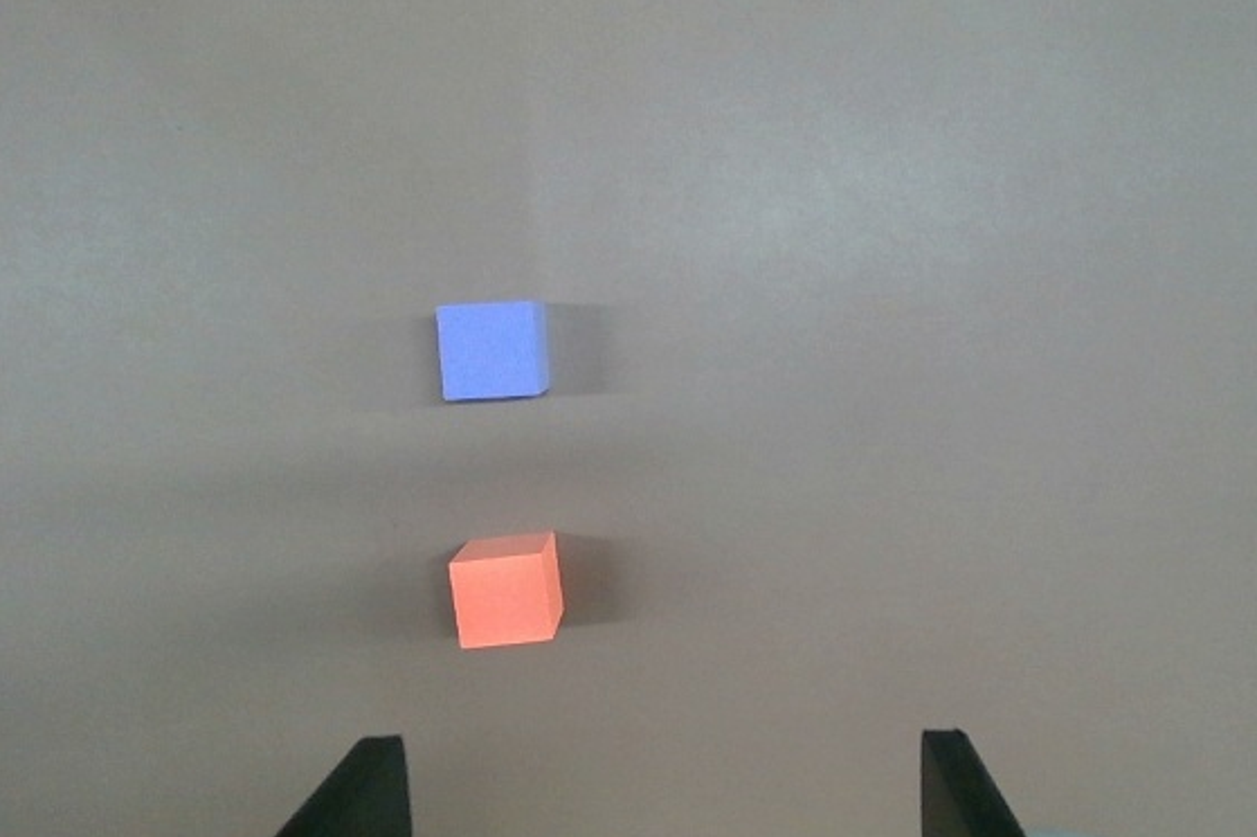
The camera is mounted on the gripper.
Query: Give the pixel coordinates of an orange block.
Result: (504, 590)
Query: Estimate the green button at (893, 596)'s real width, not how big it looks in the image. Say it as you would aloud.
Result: no green button in view
Query: 6.4 inches: is the purple block at (491, 352) wider than that?
Result: no
